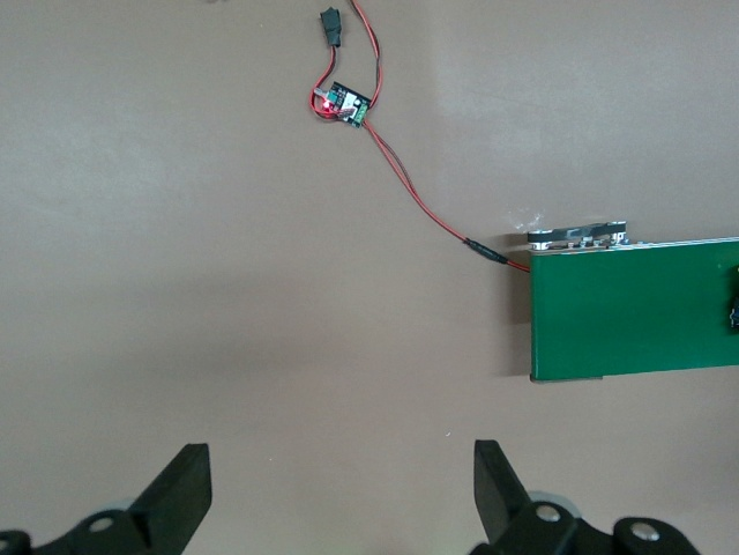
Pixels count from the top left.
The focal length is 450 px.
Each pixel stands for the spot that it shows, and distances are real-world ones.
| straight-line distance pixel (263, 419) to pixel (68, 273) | 31.5 cm |
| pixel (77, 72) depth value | 52.1 cm |
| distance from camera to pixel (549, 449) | 61.7 cm |
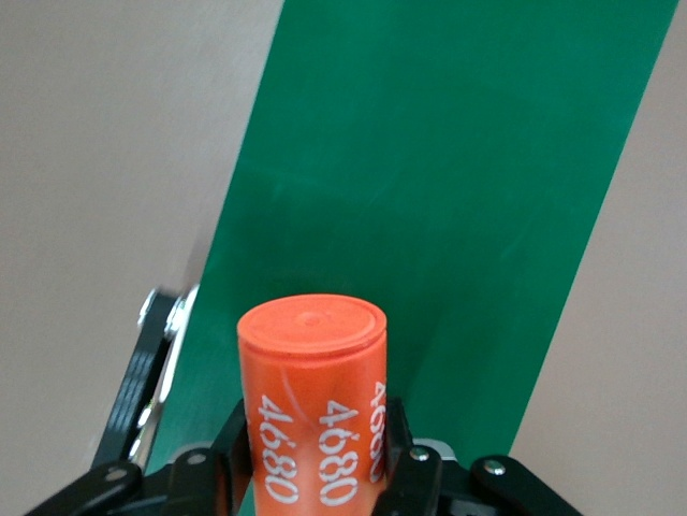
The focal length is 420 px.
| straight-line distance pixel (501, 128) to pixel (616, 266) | 14.8 cm |
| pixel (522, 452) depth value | 26.3 cm |
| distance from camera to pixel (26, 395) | 23.1 cm |
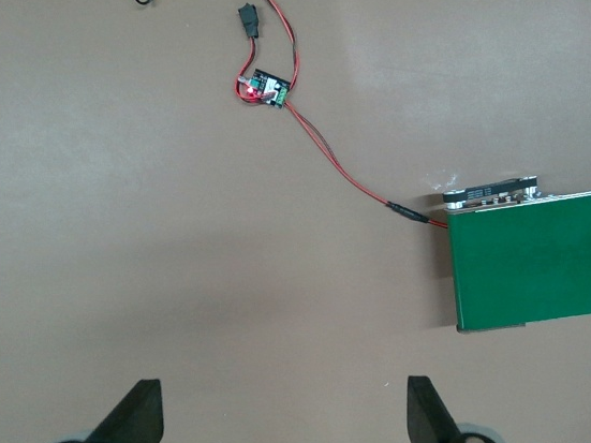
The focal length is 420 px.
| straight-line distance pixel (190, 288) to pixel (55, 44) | 36.7 cm |
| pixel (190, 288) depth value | 59.8 cm |
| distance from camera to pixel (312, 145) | 55.2 cm |
